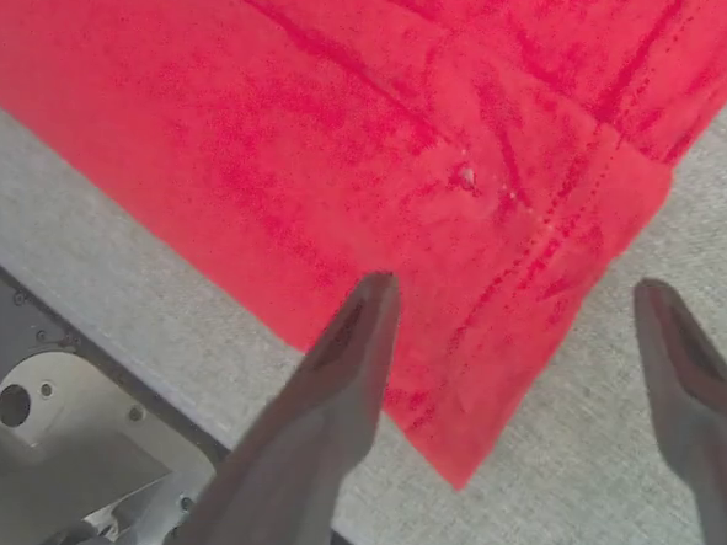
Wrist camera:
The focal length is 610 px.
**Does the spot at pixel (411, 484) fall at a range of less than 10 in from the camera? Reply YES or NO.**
YES.

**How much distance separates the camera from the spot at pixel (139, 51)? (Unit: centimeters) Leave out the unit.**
15.2

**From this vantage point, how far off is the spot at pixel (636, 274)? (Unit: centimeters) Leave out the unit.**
11.7

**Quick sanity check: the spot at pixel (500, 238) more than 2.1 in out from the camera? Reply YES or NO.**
YES.

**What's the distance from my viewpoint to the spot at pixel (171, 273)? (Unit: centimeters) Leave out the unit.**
16.7

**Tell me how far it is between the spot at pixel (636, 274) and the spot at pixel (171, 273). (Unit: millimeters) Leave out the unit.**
114

